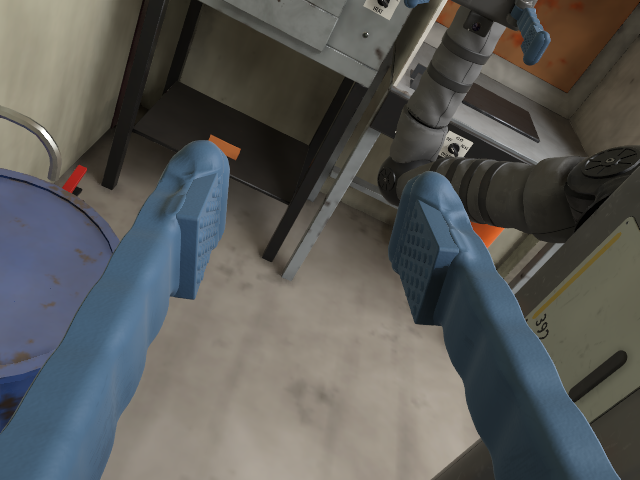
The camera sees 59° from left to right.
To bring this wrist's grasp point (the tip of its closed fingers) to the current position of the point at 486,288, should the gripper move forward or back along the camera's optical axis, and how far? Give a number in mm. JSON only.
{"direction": "back", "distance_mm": 45}

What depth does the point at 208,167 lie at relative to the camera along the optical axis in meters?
0.156

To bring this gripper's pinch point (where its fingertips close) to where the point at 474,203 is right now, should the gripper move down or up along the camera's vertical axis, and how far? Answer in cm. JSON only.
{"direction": "up", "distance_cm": 4.1}

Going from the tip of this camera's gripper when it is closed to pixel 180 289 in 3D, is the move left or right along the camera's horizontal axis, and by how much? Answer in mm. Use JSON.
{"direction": "left", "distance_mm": 34}

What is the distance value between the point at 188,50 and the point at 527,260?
1.781 meters

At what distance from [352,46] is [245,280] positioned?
0.905 m

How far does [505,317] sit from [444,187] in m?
0.052

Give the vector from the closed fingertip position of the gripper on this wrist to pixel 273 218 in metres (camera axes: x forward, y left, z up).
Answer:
(2.242, 0.196, 0.082)

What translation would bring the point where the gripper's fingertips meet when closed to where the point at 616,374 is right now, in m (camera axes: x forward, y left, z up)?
(0.256, -0.229, -0.113)

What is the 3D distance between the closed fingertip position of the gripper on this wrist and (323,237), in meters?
2.301

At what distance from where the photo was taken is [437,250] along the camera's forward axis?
0.142 metres

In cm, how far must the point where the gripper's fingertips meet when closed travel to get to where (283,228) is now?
193.0

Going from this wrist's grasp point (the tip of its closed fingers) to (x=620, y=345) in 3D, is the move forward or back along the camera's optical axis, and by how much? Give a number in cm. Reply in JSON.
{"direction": "forward", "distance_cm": 26.9}

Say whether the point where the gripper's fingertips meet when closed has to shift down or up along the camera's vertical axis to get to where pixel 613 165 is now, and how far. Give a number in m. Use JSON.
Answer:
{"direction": "up", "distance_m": 0.074}

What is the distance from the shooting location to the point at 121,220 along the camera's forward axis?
2021 mm

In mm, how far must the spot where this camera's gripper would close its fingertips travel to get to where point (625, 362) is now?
361

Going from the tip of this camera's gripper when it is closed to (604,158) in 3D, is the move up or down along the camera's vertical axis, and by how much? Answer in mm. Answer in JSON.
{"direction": "up", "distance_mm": 86}

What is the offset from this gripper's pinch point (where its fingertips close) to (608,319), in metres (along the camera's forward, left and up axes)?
(0.300, -0.245, -0.077)

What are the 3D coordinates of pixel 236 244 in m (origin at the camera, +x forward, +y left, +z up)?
(2.196, 0.324, -0.017)

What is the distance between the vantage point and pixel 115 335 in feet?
0.332
